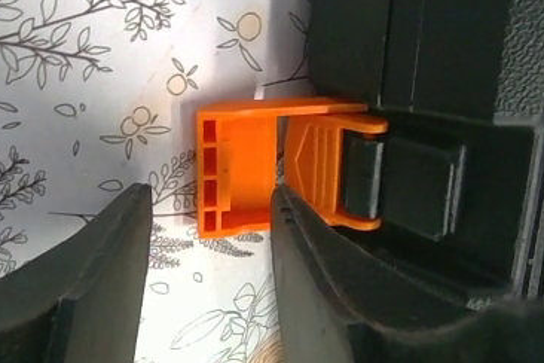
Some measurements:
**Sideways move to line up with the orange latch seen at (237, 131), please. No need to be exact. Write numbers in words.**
right by eight millimetres

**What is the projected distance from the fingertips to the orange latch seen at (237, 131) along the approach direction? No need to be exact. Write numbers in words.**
eighteen millimetres

